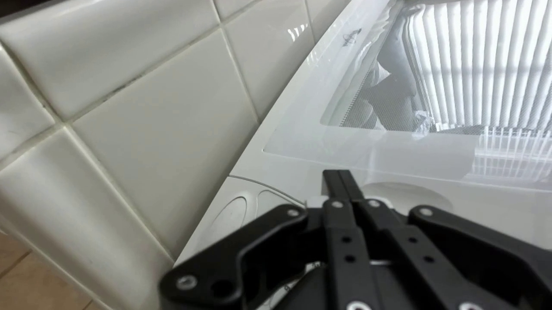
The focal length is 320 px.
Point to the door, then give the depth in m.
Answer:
(409,149), 0.234 m

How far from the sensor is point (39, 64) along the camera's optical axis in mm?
162

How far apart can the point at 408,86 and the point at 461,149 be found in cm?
12.2

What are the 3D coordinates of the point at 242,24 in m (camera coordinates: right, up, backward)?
(-0.031, 0.121, -0.289)

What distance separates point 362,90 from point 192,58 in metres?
0.166

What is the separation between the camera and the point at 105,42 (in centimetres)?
18.9

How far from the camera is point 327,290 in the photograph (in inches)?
3.22

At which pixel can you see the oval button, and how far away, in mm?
(230, 215), 244 mm

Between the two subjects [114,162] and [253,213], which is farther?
[253,213]

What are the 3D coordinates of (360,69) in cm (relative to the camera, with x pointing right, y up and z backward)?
(8.9, 9.2, -33.7)

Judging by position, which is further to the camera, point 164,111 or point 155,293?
point 164,111

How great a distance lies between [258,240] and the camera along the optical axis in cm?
10.2

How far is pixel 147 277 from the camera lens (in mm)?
234

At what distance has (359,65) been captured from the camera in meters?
0.340

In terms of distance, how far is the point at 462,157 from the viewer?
0.217 meters

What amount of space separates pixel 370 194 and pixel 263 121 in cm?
13.4

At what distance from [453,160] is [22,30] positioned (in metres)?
0.262

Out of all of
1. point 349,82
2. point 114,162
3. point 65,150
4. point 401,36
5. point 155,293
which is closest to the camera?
point 155,293

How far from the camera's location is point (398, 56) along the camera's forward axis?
0.373 meters
